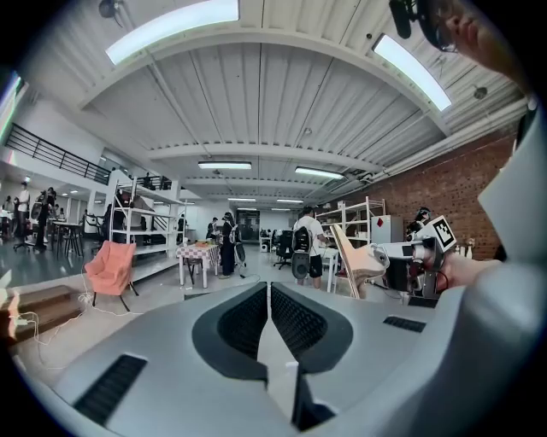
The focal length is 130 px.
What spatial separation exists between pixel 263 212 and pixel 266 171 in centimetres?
205.8

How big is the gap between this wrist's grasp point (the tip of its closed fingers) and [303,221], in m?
2.087

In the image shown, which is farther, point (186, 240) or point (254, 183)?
point (254, 183)

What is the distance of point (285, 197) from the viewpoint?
5.192 meters

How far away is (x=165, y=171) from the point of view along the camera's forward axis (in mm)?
2912

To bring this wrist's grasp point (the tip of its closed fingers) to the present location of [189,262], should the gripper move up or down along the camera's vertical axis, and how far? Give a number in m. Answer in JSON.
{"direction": "down", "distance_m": 0.842}

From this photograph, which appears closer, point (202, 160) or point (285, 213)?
point (202, 160)

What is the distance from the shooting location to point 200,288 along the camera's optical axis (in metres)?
2.104

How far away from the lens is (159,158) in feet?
7.258

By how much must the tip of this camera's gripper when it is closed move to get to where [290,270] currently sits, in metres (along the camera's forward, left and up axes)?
(3.515, -0.574, -1.488)

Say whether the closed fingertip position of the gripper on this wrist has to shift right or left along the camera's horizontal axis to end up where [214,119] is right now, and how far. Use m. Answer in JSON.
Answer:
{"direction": "left", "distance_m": 0.891}

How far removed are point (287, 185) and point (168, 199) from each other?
359.5 centimetres

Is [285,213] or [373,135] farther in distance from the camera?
[285,213]

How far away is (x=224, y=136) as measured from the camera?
83.87 inches

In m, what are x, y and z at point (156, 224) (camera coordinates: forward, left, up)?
(5.179, 5.626, -0.339)

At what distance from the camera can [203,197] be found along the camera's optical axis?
196.86 inches

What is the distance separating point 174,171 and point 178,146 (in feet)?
4.828

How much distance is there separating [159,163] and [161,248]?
2.182 meters

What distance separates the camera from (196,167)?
3.286 meters

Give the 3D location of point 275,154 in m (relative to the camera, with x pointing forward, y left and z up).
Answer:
(2.390, -0.103, 1.268)

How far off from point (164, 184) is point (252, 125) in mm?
6765

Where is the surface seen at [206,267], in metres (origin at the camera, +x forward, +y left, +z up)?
(2.151, 1.178, -0.915)

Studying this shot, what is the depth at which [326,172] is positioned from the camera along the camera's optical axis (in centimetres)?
270.8

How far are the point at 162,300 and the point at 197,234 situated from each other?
409.0cm

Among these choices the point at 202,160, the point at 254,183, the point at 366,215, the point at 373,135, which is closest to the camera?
the point at 373,135

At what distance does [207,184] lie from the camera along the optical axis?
4520 millimetres

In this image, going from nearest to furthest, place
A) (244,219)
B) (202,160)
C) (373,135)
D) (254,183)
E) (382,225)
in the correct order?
1. (373,135)
2. (382,225)
3. (202,160)
4. (254,183)
5. (244,219)
